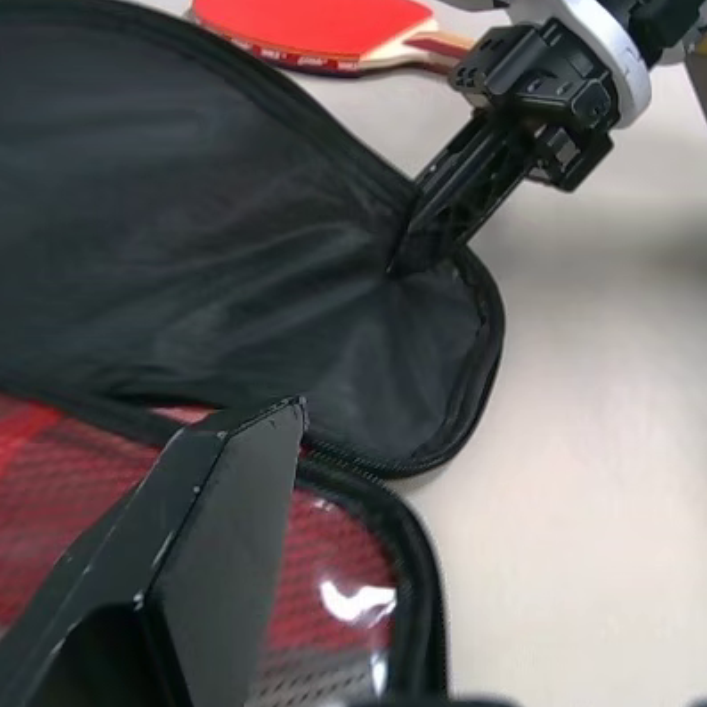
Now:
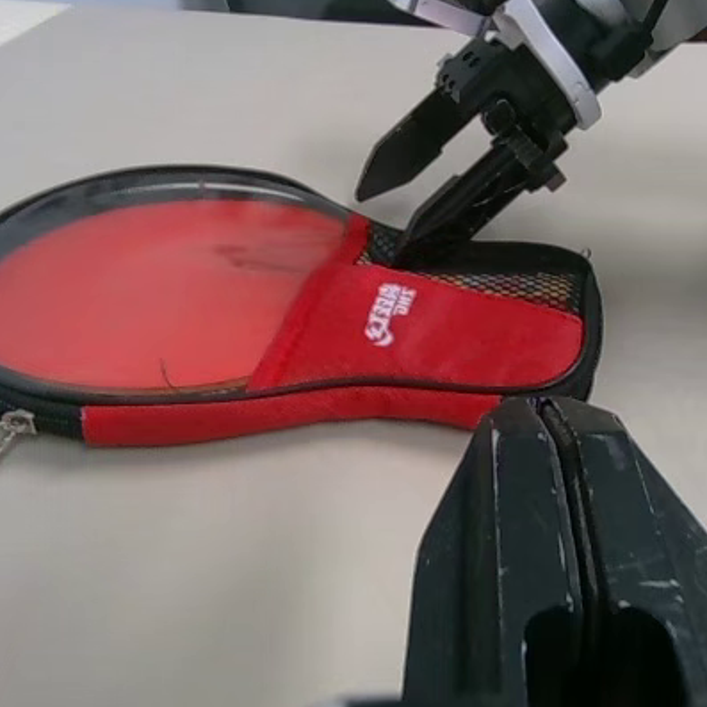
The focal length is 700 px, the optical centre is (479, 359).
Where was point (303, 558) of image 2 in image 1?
hidden
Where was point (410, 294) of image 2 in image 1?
moved
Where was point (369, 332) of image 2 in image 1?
moved
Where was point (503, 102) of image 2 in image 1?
moved
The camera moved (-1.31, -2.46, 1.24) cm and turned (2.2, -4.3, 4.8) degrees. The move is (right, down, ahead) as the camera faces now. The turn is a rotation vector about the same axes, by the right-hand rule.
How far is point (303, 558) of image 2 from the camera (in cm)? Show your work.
Match in image 1: hidden, so can't triangulate
Depth by eye: about 20.9 cm
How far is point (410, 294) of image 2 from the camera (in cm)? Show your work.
Match in image 1: it moved, so can't triangulate
Depth by eye: about 28.8 cm
